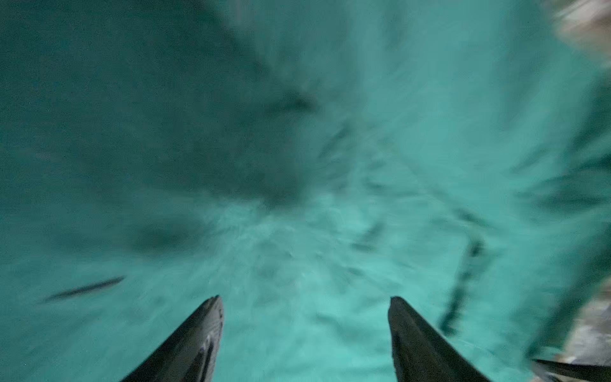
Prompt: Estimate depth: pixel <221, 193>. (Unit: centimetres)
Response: about 11.3 cm

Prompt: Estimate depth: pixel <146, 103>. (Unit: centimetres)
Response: about 9.4 cm

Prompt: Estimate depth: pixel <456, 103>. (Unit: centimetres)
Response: about 13.9 cm

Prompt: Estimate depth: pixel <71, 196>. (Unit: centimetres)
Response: about 9.5 cm

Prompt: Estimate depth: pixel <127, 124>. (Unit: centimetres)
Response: about 9.4 cm

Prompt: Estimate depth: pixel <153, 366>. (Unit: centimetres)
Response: about 6.0 cm

